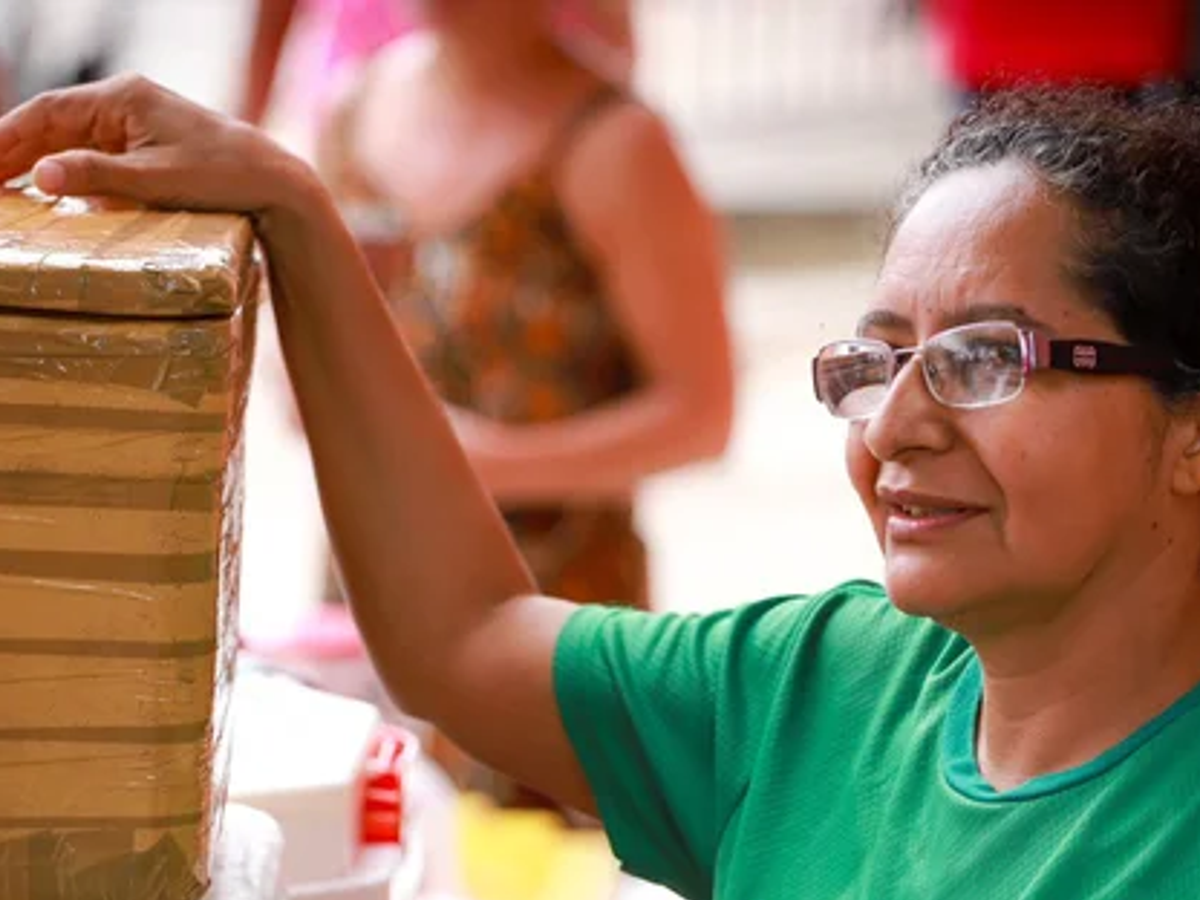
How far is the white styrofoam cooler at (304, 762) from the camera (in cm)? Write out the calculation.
Edge pixels: (289, 677), (289, 886)
Physical size ≈ 11.9 cm
Apparent size = 886 − 677 = 209 px
Focal length ≈ 4860 px
Depth = focal length × physical size ÷ apparent size = 4860 × 11.9 ÷ 209 = 276.7 cm
